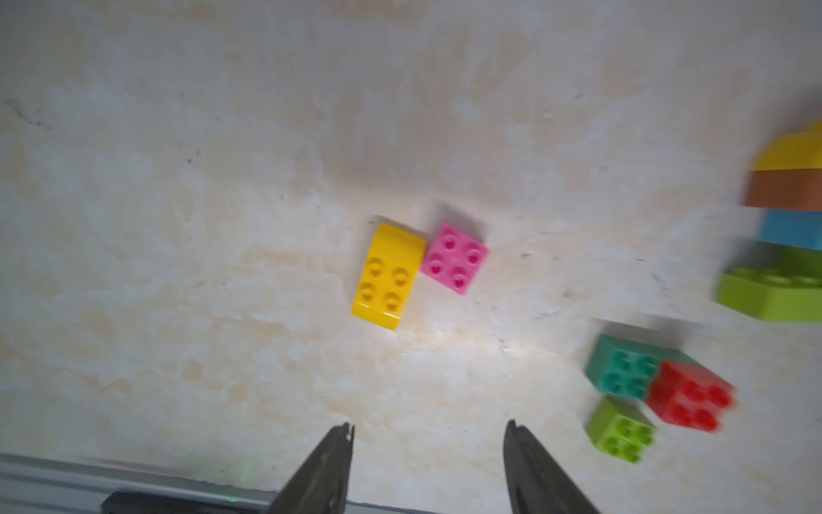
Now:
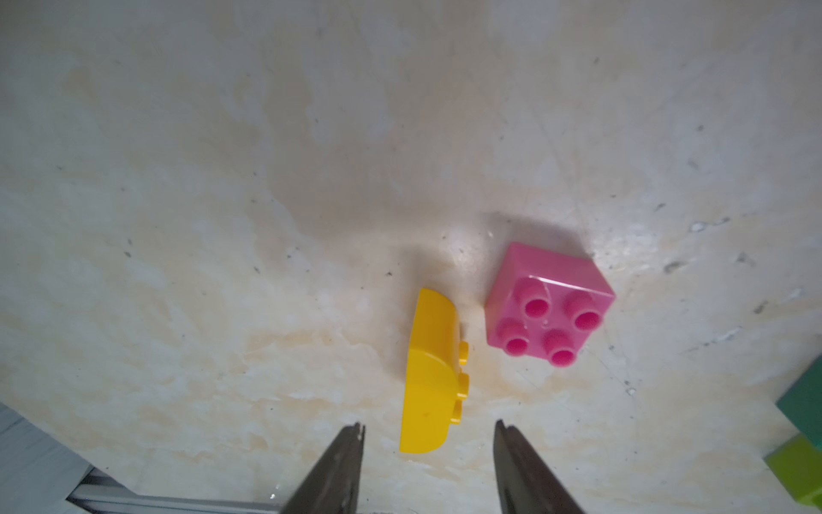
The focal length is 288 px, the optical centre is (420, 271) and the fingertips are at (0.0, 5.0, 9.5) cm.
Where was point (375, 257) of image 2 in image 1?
[365, 208]
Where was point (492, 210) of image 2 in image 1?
[438, 197]
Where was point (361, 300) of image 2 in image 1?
[346, 237]
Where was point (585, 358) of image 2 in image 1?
[478, 314]
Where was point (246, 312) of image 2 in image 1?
[256, 228]
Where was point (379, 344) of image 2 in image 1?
[346, 277]
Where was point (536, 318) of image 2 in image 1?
[448, 249]
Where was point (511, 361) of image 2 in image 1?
[432, 308]
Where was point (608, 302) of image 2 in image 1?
[486, 252]
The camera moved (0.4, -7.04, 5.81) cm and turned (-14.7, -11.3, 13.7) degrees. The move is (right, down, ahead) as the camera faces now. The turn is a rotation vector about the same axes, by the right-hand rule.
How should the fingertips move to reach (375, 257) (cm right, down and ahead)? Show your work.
Same point in image 1: (365, 208)
Lens distortion: small
With the camera's turn undone = (365, 208) rotated by (14.7, 11.3, -13.7) degrees = (397, 137)
Disparity in y = 137 - 257 = -120 px
Pixels from centre = 137 - 271 = -134 px
Depth = (focal length * move down - pixels from centre * move ahead) / disparity = (288 * (-7.04) - (-134) * 5.81) / (-120) = (-2027.52 - (-778.54)) / (-120) = -1248.98 / (-120) = 10.4 cm
Right of the camera = (x - centre x) * depth / focal length = (375 - 420) * 10.4 / 288 = -1.6 cm
Down from the camera = (y - centre y) * depth / focal length = (257 - 271) * 10.4 / 288 = -0.5 cm
Offset = (right, down, depth) - fingertips = (-1.6, -0.5, 10.4) - (0.0, 5.0, 9.5) = (-1.6, -5.5, 0.9) cm
Between the fingers? no
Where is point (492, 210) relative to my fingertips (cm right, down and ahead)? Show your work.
Same point in image 1: (438, 197)
Lens distortion: small
With the camera's turn undone = (438, 197) rotated by (14.7, 11.3, -13.7) degrees = (471, 98)
Disparity in y = 98 - 210 = -112 px
Pixels from centre = 98 - 271 = -173 px
Depth = (focal length * move down - pixels from centre * move ahead) / disparity = (288 * (-7.04) - (-173) * 5.81) / (-112) = (-2027.52 - (-1005.13)) / (-112) = -1022.39 / (-112) = 9.1 cm
Right of the camera = (x - centre x) * depth / focal length = (492 - 420) * 9.1 / 288 = 2.3 cm
Down from the camera = (y - centre y) * depth / focal length = (210 - 271) * 9.1 / 288 = -1.9 cm
Offset = (right, down, depth) - fingertips = (2.3, -1.9, 9.1) - (0.0, 5.0, 9.5) = (2.3, -6.9, -0.4) cm
Between the fingers? no
